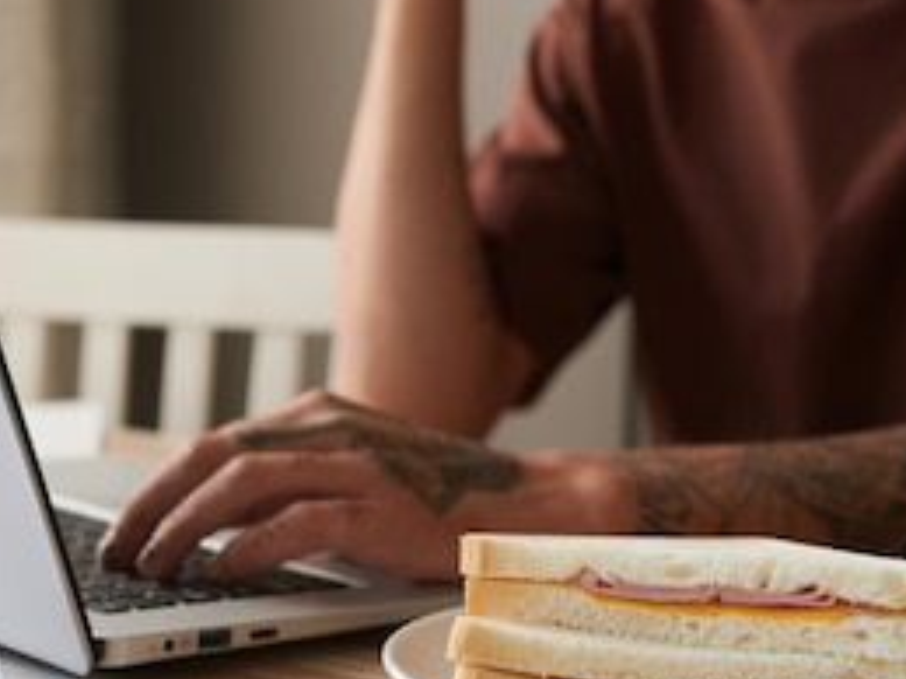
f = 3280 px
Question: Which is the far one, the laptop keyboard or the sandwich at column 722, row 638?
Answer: Ranking the laptop keyboard and the sandwich at column 722, row 638 by depth, the farther comes out as the laptop keyboard.

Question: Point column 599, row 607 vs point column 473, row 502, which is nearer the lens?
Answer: The nearer to the camera, of point column 599, row 607 and point column 473, row 502, is point column 599, row 607.

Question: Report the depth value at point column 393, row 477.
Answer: From where the picture was taken, point column 393, row 477 is about 109.3 cm away.

